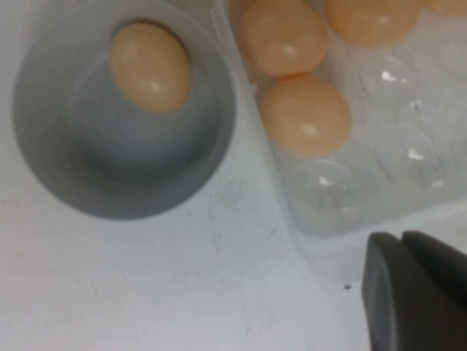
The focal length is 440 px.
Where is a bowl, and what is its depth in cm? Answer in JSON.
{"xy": [117, 161], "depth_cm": 29.0}
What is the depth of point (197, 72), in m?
0.284
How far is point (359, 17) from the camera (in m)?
0.255
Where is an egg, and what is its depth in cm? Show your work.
Position in the image: (149, 62)
Edges: (151, 24), (151, 112)
Size in the image = 112 - 24 = 88 px
True size ≈ 5.2 cm
Depth = focal length × true size / size in the image = 440 × 5.2 / 88 = 26.0 cm
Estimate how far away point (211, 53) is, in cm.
26.5
